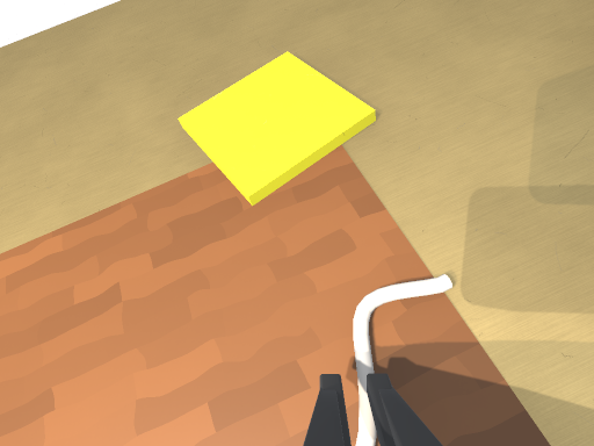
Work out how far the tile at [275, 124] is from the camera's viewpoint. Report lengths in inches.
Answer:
8.7 in
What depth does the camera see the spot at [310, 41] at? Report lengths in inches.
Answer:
10.7 in
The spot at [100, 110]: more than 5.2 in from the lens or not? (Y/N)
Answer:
Y
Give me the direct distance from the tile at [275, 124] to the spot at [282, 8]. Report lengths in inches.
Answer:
5.2 in
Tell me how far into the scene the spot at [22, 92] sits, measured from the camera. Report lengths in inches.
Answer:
12.0 in
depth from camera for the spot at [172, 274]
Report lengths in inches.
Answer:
7.4 in
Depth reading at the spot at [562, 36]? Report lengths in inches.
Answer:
9.0 in
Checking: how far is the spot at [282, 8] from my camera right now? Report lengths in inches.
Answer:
11.9 in
